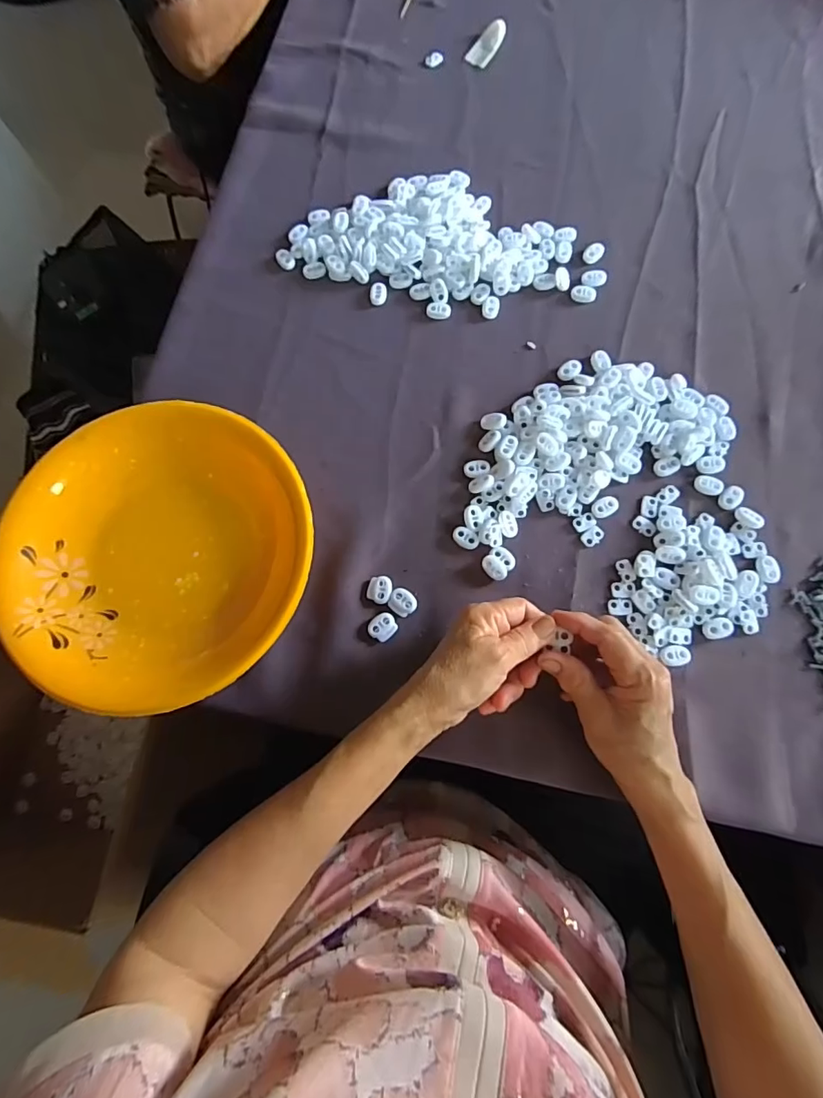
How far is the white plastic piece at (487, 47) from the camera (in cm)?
57.0
